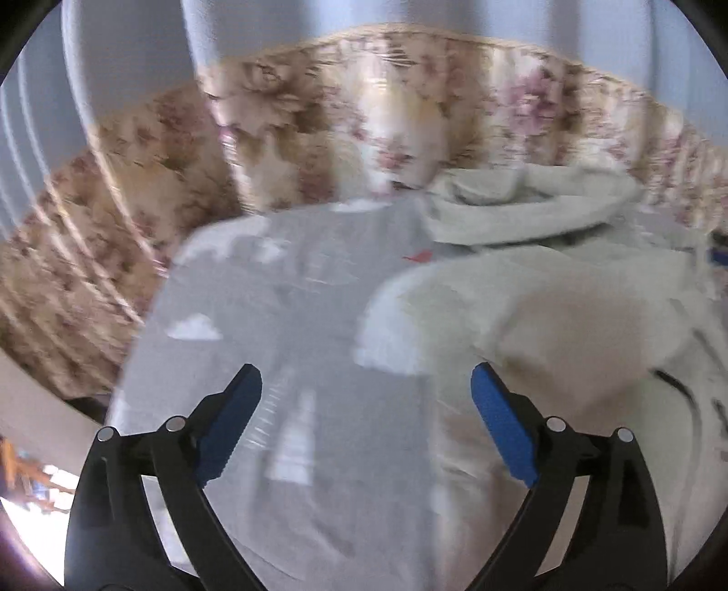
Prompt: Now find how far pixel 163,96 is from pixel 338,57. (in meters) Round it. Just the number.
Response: 0.28

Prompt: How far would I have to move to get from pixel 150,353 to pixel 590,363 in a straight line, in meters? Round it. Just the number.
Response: 0.42

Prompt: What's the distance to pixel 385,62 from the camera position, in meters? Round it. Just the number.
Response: 0.26

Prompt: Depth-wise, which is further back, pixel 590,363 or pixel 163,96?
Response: pixel 163,96

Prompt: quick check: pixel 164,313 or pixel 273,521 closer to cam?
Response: pixel 273,521

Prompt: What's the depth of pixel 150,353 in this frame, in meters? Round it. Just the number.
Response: 0.26

